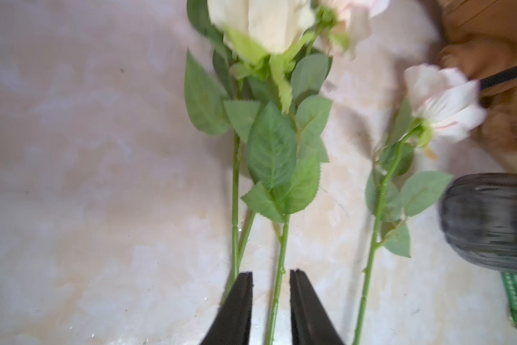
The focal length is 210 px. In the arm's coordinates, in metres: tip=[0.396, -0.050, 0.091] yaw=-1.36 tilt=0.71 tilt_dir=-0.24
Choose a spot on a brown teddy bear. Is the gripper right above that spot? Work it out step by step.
Brown teddy bear: at (501, 21)
Going straight down, the gripper lands at: (237, 247)
Gap right in the image ≈ 0.262 m
Gap up in the image ≈ 0.210 m
Image right, in the arm's axes = (cos(yaw), sin(yaw)) = (cos(-1.36), sin(-1.36)) = (0.209, -0.978)
Image up, in the arm's axes = (-sin(yaw), cos(yaw)) = (0.978, 0.209)
Move = gap right × image right + gap up × image up = 0.262 × (0.209, -0.978) + 0.210 × (0.978, 0.209) = (0.260, -0.212) m
New position = tip + move = (0.396, -0.050) + (0.260, -0.212) = (0.656, -0.262) m
Length of the move = √(0.260² + (-0.212)²) = 0.335 m
Lined up (within 0.02 m)? 0.335 ≥ 0.02, so no
